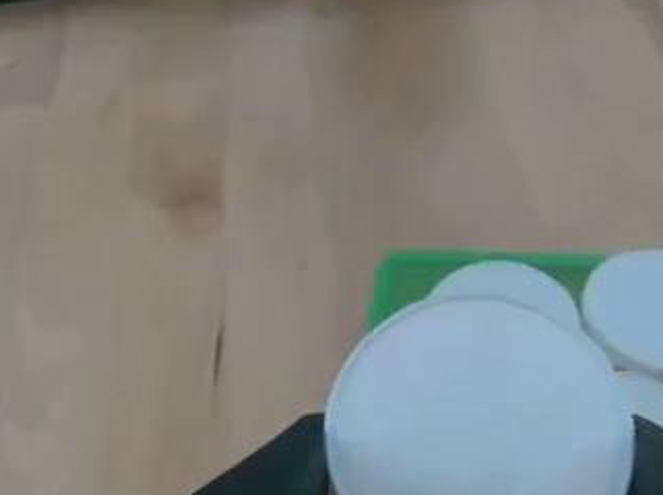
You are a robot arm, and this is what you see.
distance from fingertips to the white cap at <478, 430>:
1.3 cm
